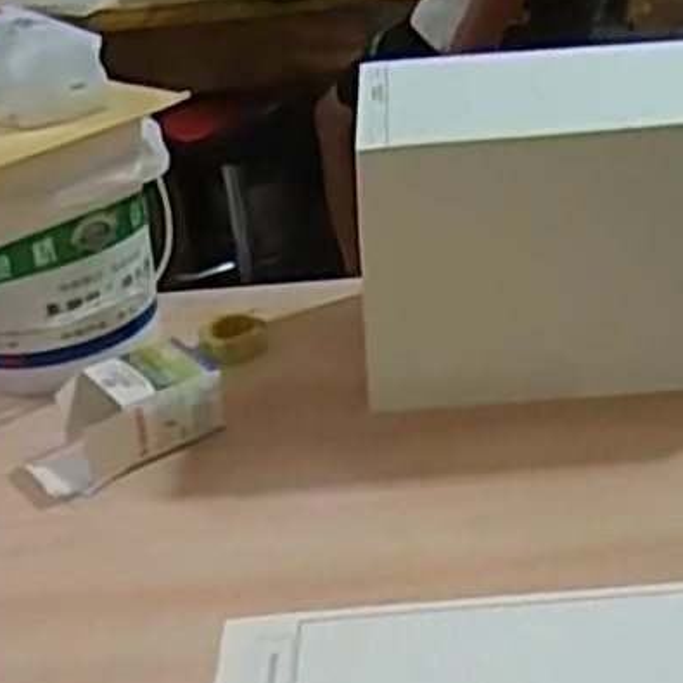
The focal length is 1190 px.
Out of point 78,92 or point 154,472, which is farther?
point 78,92

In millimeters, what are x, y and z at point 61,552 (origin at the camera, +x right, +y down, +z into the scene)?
(-218, 165, 946)

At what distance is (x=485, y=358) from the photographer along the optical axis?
3.324ft

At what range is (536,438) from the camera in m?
1.010

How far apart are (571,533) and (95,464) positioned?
413mm

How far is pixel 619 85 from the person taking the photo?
1075 millimetres

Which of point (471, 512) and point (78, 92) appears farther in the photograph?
point (78, 92)

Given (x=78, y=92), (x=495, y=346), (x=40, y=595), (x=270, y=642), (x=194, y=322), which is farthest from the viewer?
(x=194, y=322)

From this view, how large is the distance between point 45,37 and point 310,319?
1.211 feet

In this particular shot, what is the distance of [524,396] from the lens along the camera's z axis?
102.2 cm

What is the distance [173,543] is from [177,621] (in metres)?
0.106

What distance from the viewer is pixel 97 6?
9.274 ft

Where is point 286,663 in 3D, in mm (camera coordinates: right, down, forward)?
(-21, 124, 459)

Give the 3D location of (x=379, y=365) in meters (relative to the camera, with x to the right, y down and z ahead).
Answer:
(0.034, 0.021, 1.052)

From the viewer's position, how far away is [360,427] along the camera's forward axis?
1.038m

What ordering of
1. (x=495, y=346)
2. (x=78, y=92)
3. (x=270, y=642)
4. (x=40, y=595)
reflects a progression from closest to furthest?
(x=270, y=642), (x=40, y=595), (x=495, y=346), (x=78, y=92)

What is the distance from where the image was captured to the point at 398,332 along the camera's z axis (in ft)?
3.385

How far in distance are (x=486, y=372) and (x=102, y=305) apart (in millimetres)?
389

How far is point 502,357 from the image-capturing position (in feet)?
3.299

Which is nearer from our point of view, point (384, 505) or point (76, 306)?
point (384, 505)

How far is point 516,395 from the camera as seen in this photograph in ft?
3.354

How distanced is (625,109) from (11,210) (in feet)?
1.824

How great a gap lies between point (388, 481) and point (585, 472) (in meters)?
0.164
